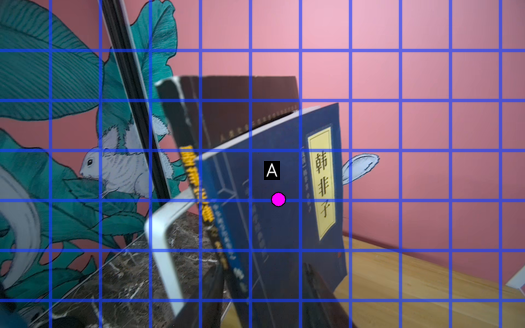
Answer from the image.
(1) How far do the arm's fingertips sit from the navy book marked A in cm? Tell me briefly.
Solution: Approximately 4.2 centimetres.
